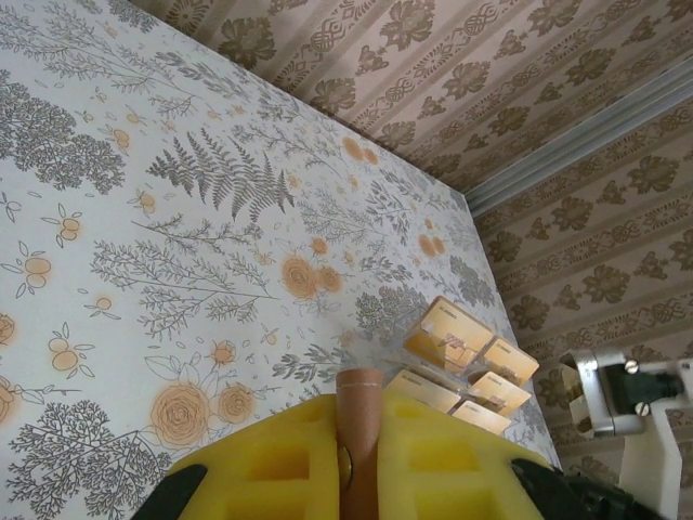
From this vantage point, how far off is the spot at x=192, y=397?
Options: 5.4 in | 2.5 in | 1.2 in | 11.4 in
11.4 in
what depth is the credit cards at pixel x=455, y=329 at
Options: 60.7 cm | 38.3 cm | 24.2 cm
38.3 cm
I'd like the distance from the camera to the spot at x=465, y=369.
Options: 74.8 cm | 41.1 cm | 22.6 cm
41.1 cm
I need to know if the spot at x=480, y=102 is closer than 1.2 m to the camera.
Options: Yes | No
Yes
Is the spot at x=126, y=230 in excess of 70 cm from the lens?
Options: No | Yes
No
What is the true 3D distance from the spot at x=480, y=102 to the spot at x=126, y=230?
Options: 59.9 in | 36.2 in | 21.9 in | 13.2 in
21.9 in
